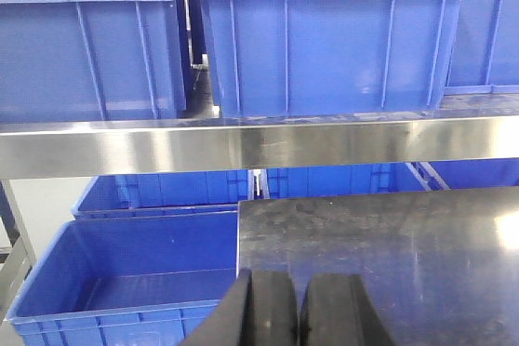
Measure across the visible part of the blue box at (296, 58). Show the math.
Physical size ≈ 31.9 cm
Edge pixels: (209, 58), (449, 58)
Apparent size = 449 − 209 = 240 px
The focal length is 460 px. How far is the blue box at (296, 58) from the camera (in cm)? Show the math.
Distance = focal length × physical size / apparent size = 460 × 31.9 / 240 = 61.1 cm
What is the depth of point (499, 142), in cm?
60.9
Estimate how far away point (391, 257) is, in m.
0.500
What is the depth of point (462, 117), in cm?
59.4
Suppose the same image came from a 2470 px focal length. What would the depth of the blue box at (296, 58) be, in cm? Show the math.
Distance = focal length × physical size / apparent size = 2470 × 31.9 / 240 = 328.3 cm
